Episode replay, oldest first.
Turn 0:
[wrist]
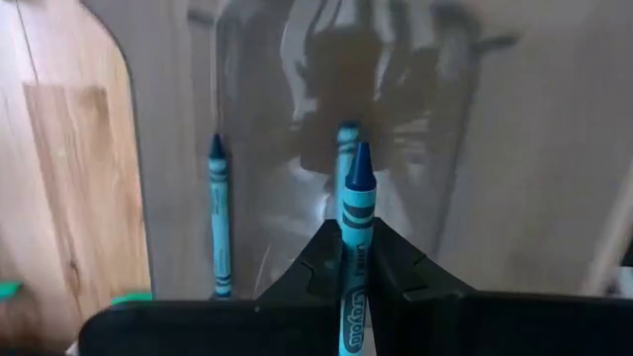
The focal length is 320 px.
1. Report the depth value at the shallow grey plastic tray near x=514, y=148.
around 15.5 centimetres
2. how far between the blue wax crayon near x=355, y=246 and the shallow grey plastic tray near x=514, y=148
around 11.7 centimetres
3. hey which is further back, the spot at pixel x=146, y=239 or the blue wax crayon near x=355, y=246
the spot at pixel x=146, y=239
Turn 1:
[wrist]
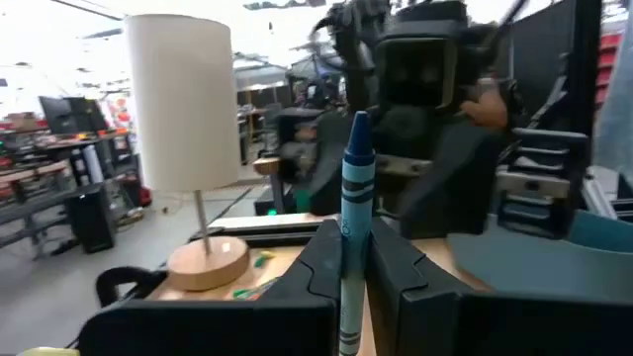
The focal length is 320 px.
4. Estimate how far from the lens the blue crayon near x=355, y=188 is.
around 8.6 centimetres
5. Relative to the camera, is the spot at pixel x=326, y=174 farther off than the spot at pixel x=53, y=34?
no
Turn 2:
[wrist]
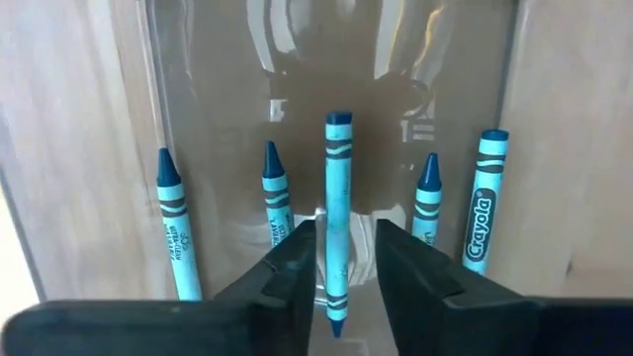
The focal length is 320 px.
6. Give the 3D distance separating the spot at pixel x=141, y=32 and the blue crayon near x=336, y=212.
around 8.7 centimetres
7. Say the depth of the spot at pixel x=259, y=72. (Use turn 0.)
around 14.9 centimetres
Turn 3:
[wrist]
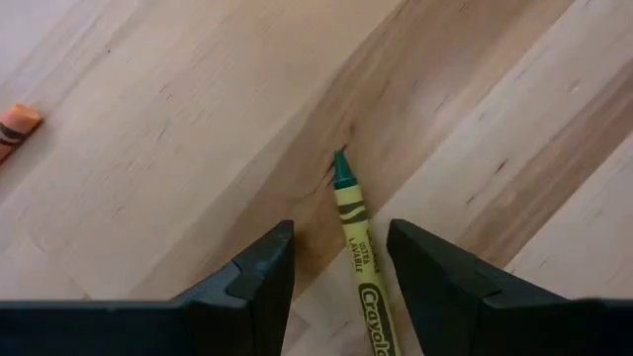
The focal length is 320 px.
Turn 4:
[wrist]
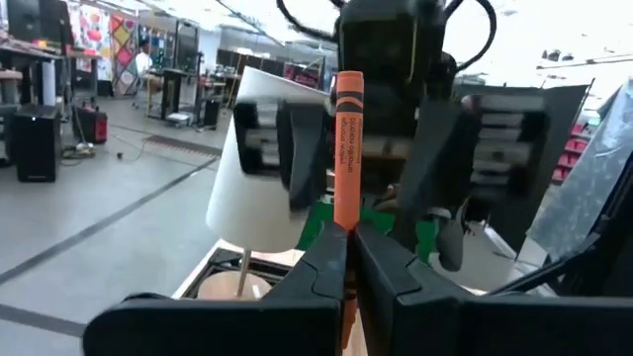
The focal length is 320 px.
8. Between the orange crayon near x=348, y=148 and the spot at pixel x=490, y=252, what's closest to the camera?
the orange crayon near x=348, y=148
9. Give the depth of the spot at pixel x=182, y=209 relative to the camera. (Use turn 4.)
around 280.4 centimetres
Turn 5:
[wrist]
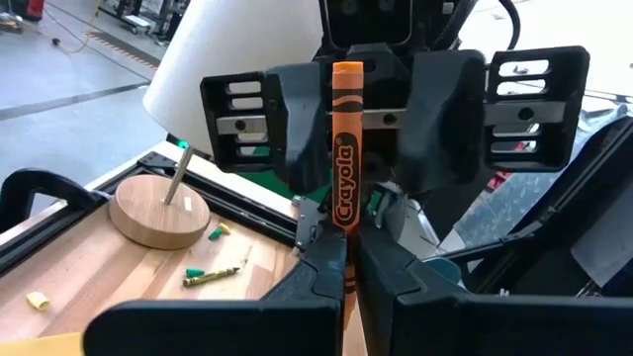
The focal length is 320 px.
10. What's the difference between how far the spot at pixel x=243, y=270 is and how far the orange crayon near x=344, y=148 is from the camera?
around 40.3 centimetres
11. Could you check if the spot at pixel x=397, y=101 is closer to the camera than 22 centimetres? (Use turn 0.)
yes
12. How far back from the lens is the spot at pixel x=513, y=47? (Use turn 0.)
around 14.1 centimetres
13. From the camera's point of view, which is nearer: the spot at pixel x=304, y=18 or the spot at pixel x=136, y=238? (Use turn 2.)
the spot at pixel x=304, y=18
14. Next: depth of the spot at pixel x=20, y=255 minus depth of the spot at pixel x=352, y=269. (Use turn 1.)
around 312.3 centimetres
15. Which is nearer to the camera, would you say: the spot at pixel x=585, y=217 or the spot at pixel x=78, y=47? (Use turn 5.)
the spot at pixel x=585, y=217
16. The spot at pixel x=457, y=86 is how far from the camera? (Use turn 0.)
around 14.7 centimetres
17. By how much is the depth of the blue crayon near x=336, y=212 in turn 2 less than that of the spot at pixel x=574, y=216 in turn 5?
46.6 centimetres
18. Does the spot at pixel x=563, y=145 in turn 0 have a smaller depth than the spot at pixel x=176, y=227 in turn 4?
yes
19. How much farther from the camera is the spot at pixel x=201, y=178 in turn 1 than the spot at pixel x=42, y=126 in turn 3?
38.0 centimetres
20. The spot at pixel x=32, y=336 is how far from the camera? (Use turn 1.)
around 192.0 centimetres
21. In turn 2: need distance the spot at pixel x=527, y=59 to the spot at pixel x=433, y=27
around 3.6 centimetres
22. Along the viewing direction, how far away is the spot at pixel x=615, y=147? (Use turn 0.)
around 15.3 centimetres
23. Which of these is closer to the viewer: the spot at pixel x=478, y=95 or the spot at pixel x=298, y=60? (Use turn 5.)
the spot at pixel x=478, y=95
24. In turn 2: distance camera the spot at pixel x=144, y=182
around 11.9 centimetres
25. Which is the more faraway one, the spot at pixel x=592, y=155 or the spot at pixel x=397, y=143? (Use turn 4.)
the spot at pixel x=592, y=155
